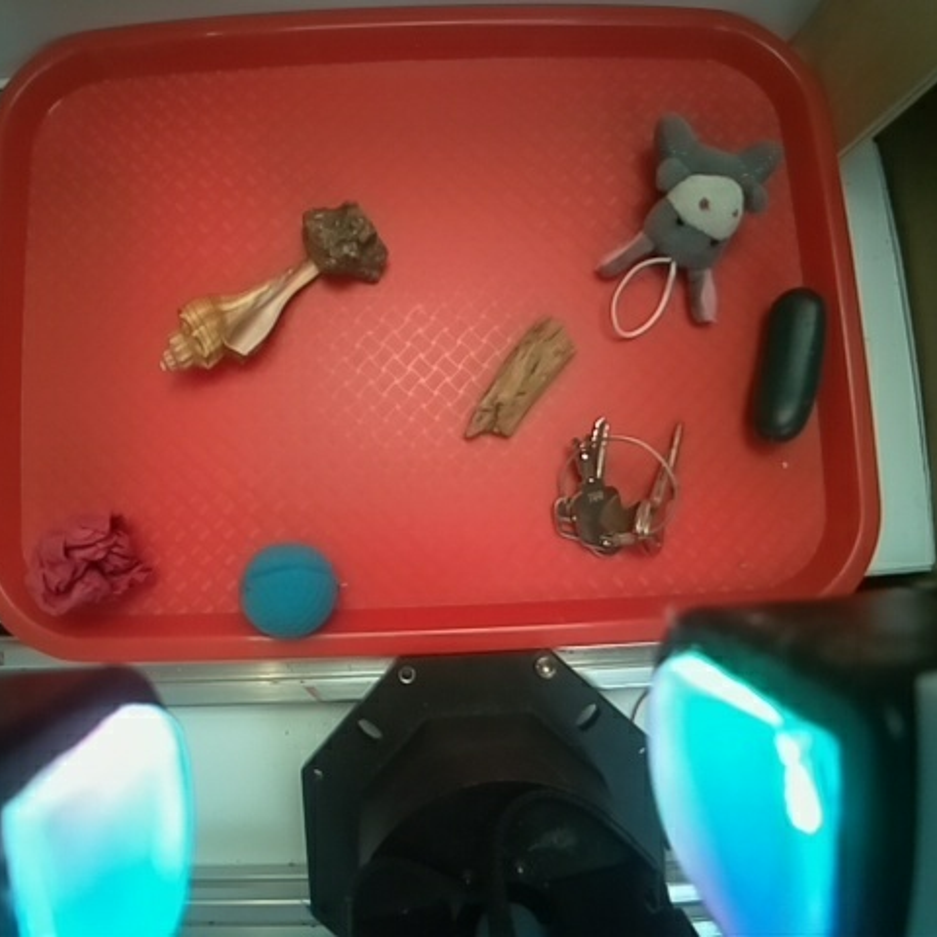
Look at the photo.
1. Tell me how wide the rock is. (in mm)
roughly 35 millimeters
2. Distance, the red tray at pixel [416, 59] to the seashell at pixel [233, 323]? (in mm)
~160 millimeters
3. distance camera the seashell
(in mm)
Looks like 278 millimeters.
